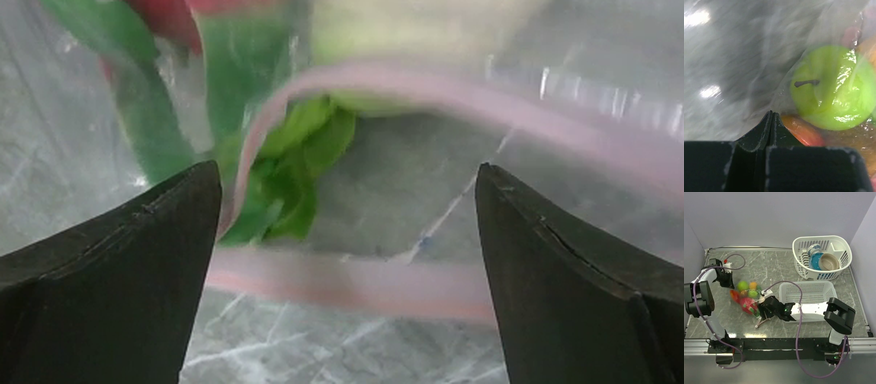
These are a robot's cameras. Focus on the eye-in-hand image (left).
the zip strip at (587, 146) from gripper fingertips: 8.3 centimeters
